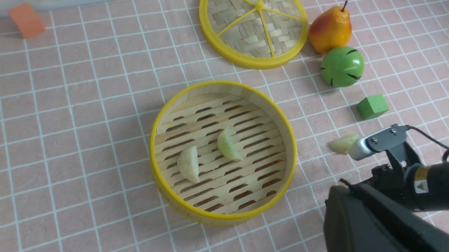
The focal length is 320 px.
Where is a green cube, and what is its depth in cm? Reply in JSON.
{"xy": [373, 106], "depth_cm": 58.9}
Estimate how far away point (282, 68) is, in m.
0.632
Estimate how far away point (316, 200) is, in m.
0.541
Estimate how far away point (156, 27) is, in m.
0.604
